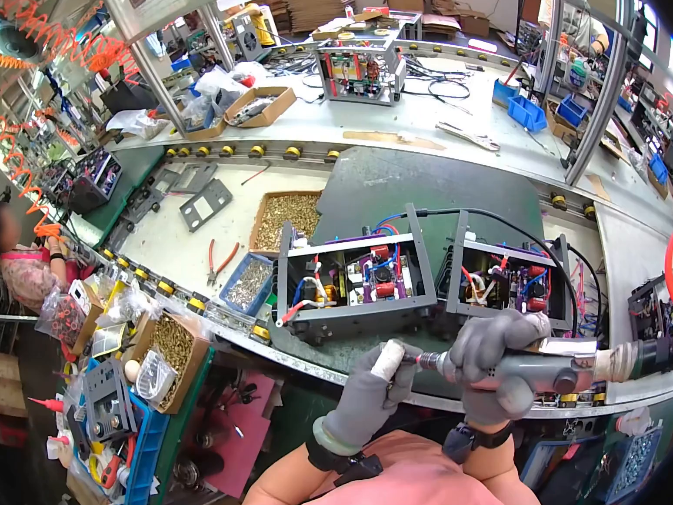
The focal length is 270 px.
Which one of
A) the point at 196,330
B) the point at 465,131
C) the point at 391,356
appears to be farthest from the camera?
the point at 465,131

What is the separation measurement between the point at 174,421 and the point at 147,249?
25.48 inches

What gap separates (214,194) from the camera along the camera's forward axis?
0.865 metres

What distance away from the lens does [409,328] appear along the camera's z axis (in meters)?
0.468

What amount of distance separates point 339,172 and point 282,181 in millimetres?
227

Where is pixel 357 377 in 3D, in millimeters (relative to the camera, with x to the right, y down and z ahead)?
(27, 145, 286)

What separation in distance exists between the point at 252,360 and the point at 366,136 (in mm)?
788

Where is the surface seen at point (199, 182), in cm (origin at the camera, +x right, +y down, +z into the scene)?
(-52.6, -26.9, 90.7)

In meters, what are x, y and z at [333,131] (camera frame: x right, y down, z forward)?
(-0.004, -0.394, 0.810)

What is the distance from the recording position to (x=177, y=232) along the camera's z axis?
0.815 meters

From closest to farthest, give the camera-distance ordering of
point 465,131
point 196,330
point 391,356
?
point 391,356, point 196,330, point 465,131

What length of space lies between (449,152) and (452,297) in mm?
511

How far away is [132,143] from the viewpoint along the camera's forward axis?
3.658 feet

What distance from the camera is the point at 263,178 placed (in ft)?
2.818

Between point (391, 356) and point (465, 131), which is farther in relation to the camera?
point (465, 131)

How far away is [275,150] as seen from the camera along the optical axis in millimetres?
857

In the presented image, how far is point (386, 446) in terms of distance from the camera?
1.297 ft

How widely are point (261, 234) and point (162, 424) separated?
569mm

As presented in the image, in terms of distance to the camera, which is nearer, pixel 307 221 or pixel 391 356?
pixel 391 356

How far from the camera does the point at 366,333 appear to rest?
474mm

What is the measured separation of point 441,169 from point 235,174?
699 mm

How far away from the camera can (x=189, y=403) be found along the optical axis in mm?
456
